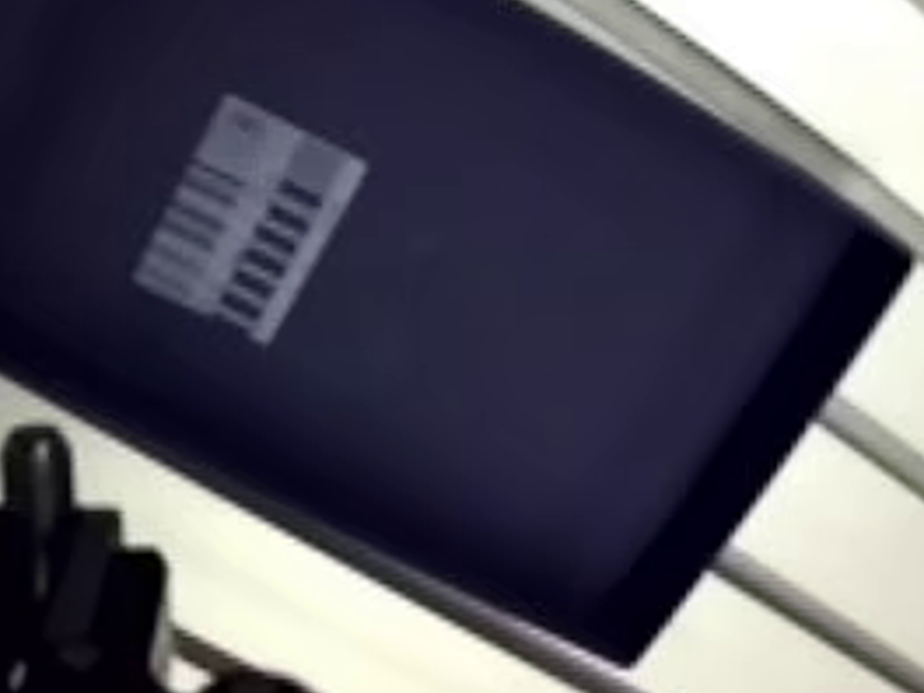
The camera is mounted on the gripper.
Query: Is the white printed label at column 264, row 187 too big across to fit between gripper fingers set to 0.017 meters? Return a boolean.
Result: true
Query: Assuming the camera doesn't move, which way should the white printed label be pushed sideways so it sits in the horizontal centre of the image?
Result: right
